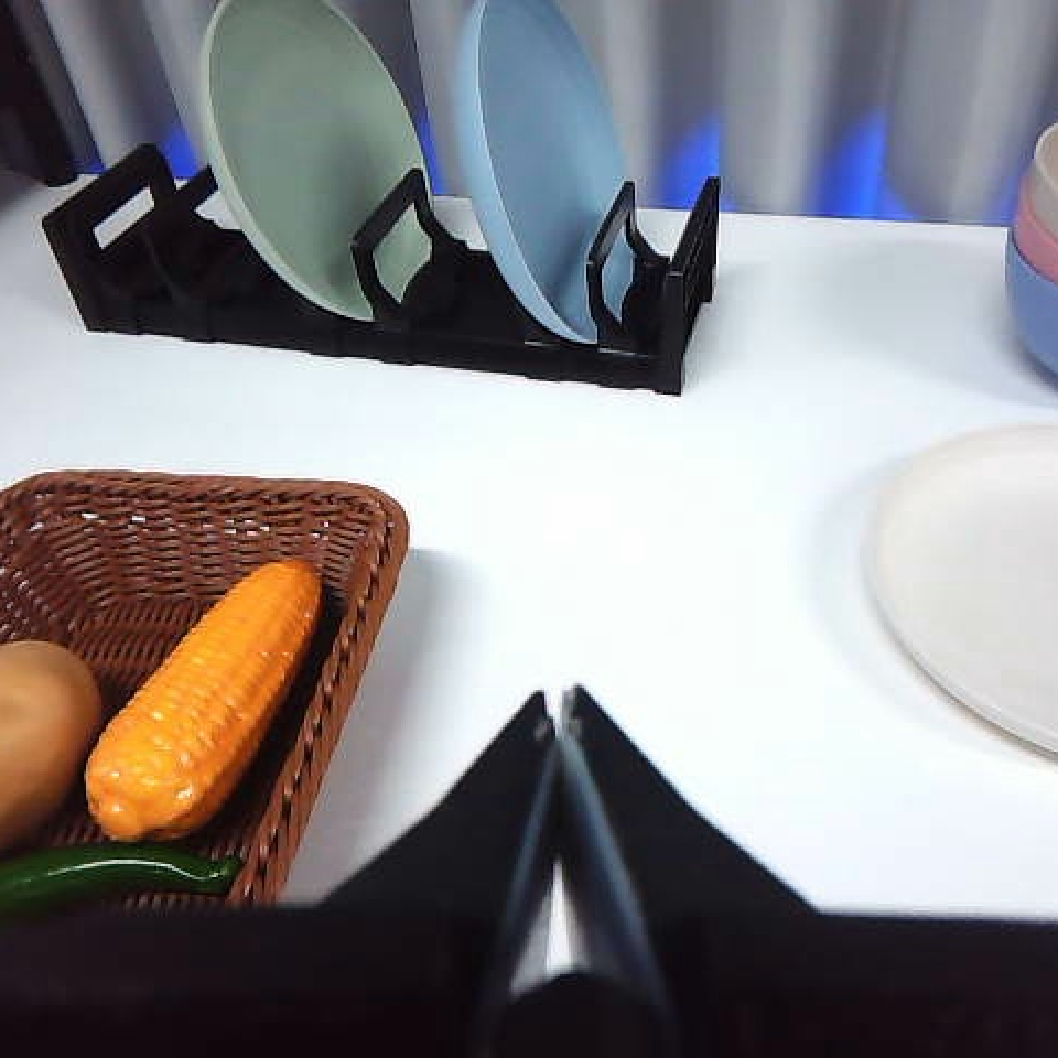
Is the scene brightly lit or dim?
It is brightly lit, with the white tabletop looking almost washed out in the middle.
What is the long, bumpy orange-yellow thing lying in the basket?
An ear of corn, probably a toy
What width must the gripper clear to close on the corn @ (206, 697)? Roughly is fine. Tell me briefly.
The corn @ (206, 697): about 5 cm.
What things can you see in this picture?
There is a black rack holding two plates, a brown basket of produce, a pale plate, stacked bowls, a curtain and a black gripper on or around a white table.
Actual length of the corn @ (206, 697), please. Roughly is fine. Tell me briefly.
I'd put the corn @ (206, 697) at 13 cm.
